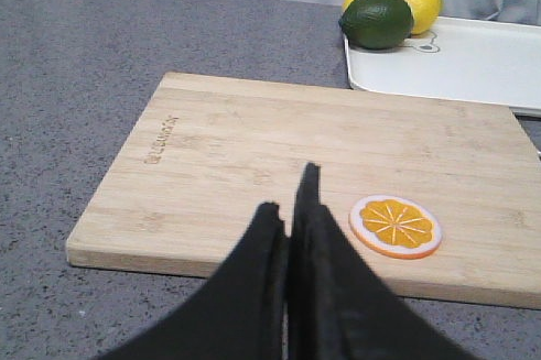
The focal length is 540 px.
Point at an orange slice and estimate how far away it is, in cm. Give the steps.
Pixel: (391, 224)
Opposite edges: (350, 212), (440, 242)
Apparent size = √((440 - 350)² + (242 - 212)²) = 95 px
True size ≈ 5.8 cm
Distance = focal length × true size / apparent size = 540 × 5.8 / 95 = 33.0 cm
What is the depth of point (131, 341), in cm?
6.6
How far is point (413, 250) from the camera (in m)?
0.324
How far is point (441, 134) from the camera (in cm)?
45.9
